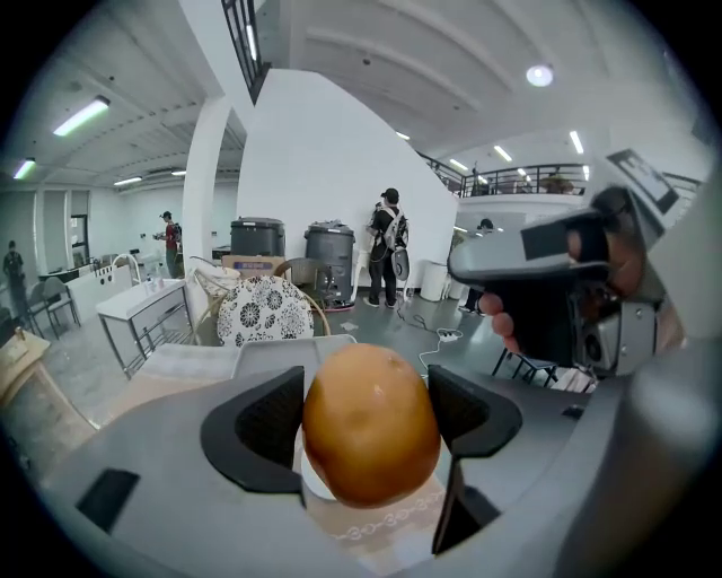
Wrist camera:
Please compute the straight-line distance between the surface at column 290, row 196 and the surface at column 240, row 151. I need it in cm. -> 221.0 centimetres
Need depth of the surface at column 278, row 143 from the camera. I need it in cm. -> 181.8 centimetres
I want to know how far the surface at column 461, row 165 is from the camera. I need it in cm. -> 625.7 centimetres
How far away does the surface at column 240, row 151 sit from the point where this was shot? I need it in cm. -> 252.0 centimetres
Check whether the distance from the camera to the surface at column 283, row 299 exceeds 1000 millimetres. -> no
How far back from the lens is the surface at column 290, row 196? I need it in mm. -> 2136 millimetres
